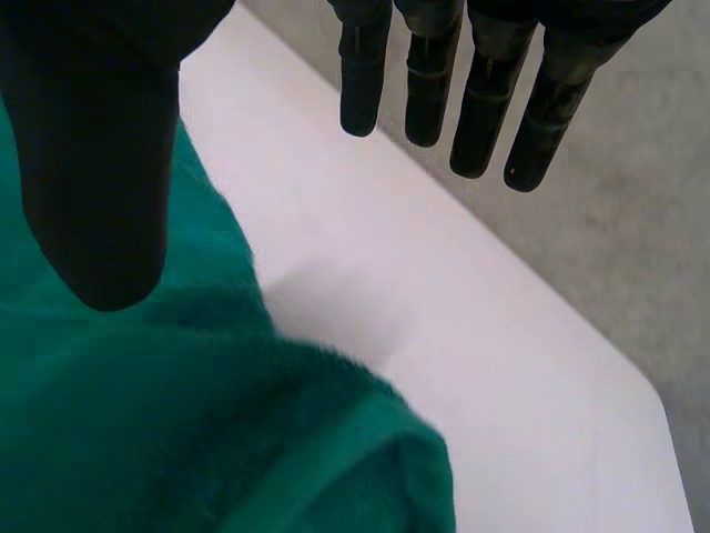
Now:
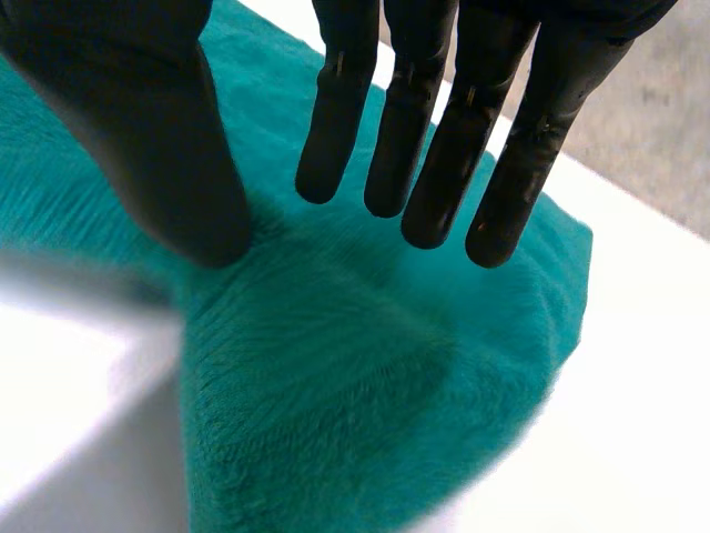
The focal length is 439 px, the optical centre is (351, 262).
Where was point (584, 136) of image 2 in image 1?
[536, 243]
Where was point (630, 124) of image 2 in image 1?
[574, 242]
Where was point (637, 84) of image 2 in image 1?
[582, 210]
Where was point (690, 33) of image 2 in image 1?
[628, 179]
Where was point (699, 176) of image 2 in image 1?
[625, 298]
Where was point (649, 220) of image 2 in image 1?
[578, 329]
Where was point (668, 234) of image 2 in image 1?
[591, 346]
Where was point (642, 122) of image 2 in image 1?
[584, 243]
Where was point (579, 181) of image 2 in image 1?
[523, 284]
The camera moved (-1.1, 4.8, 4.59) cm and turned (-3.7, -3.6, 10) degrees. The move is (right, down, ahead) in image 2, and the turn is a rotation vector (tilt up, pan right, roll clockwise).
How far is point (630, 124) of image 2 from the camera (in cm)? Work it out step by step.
Match in image 1: (574, 242)
Lens distortion: small
With the camera's turn undone = (574, 242) rotated by (3.7, 3.6, -10) degrees = (602, 170)
Parallax in y = 170 - 124 = 46 px
Pixels from centre = 170 - 262 = -92 px
Depth = (focal length * move down - pixels from centre * move ahead) / parallax = (439 * 4.8 - (-92) * 4.59) / 46 = (2107.2 - (-422.28)) / 46 = 2529.48 / 46 = 55.0 cm
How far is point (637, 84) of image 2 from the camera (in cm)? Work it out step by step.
Match in image 1: (582, 210)
Lens distortion: small
With the camera's turn undone = (582, 210) rotated by (3.7, 3.6, -10) degrees = (606, 135)
Parallax in y = 135 - 84 = 51 px
Pixels from centre = 135 - 262 = -127 px
Depth = (focal length * move down - pixels from centre * move ahead) / parallax = (439 * 4.8 - (-127) * 4.59) / 51 = (2107.2 - (-582.93)) / 51 = 2690.13 / 51 = 52.7 cm
